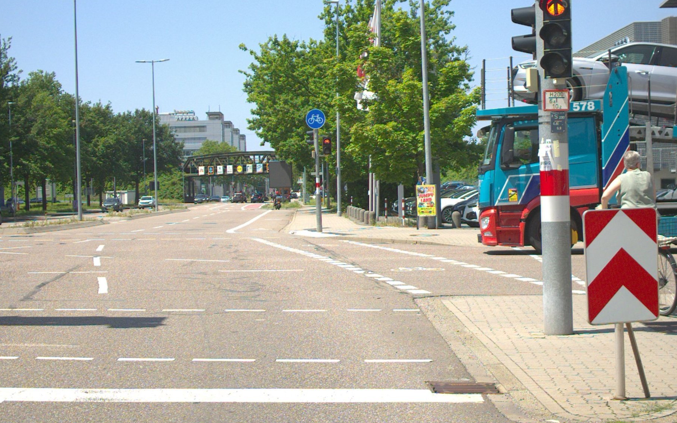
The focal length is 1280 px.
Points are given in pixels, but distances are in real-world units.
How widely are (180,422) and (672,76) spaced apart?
18.0m

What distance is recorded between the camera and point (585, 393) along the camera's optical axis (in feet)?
29.4

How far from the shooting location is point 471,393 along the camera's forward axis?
9.26 metres

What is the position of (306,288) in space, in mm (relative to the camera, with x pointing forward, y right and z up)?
(17923, -443, -1073)

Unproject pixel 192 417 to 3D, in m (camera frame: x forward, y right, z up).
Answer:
(8.27, -0.95, -1.33)

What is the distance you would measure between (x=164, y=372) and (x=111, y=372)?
428mm

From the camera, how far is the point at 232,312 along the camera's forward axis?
1466 centimetres

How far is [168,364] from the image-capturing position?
34.9ft

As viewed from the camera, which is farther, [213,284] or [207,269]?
[207,269]

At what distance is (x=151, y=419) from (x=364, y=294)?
876 centimetres

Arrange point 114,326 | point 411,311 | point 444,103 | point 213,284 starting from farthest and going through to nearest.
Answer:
point 444,103 > point 213,284 > point 411,311 > point 114,326

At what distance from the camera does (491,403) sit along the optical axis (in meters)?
8.83

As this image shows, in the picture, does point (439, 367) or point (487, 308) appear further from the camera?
point (487, 308)

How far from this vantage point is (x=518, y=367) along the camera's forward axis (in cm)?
1039

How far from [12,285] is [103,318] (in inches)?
199

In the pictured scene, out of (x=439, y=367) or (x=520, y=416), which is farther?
(x=439, y=367)

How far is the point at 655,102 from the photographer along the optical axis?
78.3 ft

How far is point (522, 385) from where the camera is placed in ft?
31.6

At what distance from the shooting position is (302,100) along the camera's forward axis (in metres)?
69.3

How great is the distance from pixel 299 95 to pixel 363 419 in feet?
210

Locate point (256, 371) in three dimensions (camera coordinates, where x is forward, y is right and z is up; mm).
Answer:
(10247, -659, -1281)

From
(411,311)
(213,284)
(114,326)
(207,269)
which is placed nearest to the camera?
(114,326)

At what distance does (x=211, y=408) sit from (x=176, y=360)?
7.76 ft
